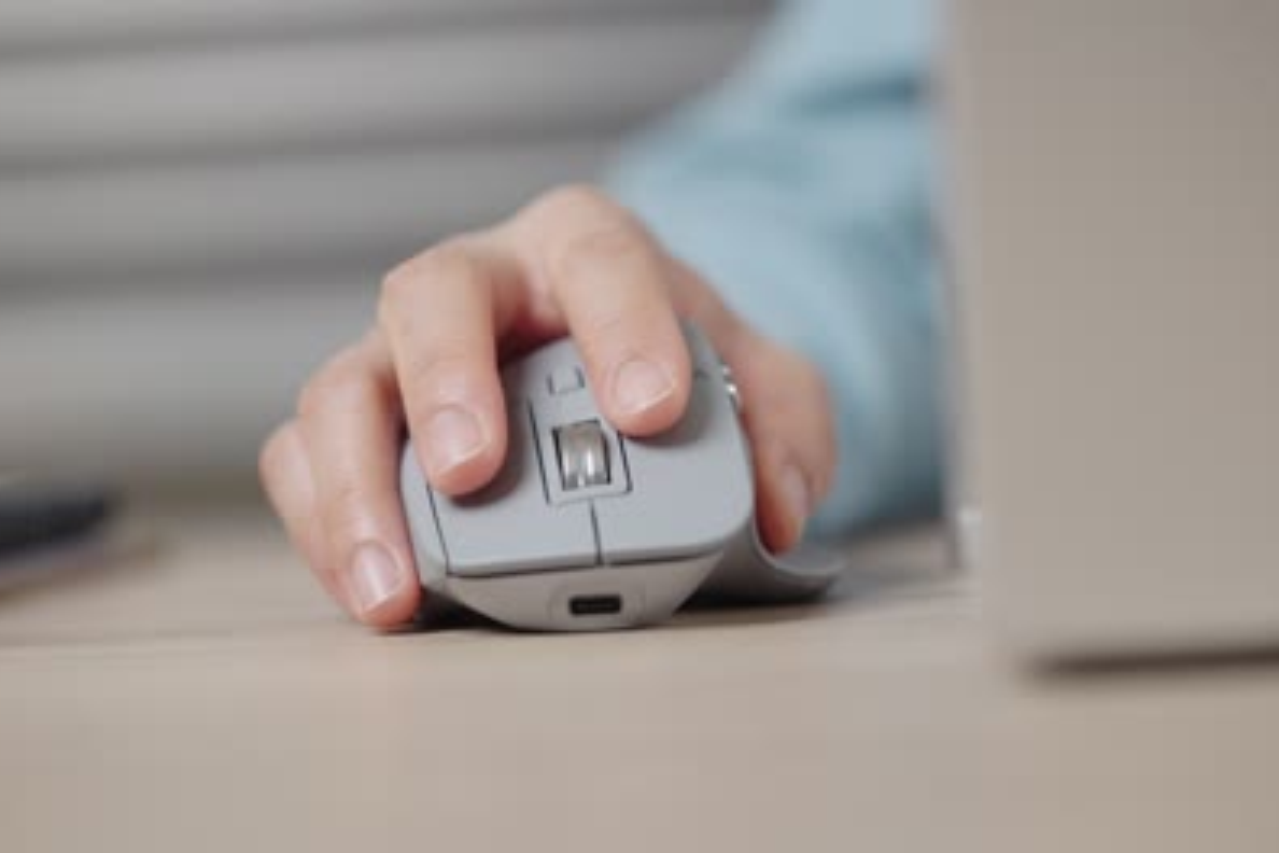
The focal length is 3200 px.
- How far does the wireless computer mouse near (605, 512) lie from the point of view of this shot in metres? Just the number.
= 0.617
